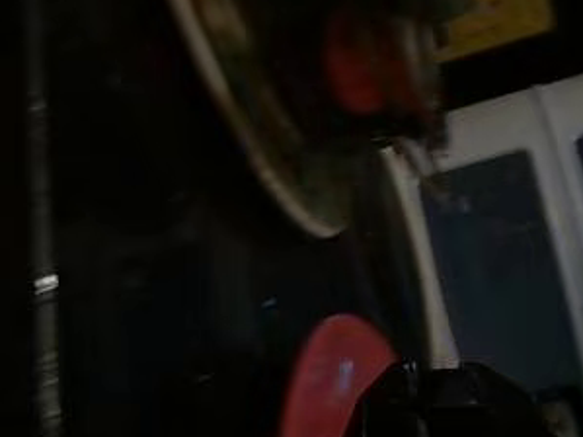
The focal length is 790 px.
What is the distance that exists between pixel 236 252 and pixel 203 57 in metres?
0.057

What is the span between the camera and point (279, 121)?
9.92 inches

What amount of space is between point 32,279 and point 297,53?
12.6cm

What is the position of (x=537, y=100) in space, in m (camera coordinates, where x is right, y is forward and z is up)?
(0.173, 0.545, 0.084)

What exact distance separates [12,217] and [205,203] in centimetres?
7.4

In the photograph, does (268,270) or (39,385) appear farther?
(268,270)

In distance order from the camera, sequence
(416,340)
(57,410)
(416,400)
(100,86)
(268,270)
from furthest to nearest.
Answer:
(416,340) > (268,270) > (100,86) > (57,410) > (416,400)

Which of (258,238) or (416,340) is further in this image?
(416,340)

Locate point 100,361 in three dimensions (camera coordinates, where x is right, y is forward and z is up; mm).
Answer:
(-37, 155, -28)

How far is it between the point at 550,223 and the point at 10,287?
0.400m

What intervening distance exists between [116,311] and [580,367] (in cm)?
40.6

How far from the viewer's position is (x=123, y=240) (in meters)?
0.177

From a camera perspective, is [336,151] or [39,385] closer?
[39,385]

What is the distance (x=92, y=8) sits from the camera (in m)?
0.189

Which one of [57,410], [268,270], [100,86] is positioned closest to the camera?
[57,410]

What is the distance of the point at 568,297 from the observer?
482 mm

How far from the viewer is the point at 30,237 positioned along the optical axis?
6.02 inches

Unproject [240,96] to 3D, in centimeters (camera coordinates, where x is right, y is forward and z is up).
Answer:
(-1.5, 23.4, 3.6)

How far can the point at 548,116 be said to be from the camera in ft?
1.730

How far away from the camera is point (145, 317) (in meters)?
0.177

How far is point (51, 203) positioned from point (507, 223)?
15.59 inches

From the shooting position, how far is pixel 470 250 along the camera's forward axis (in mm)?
515

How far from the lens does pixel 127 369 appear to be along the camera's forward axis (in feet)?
0.536
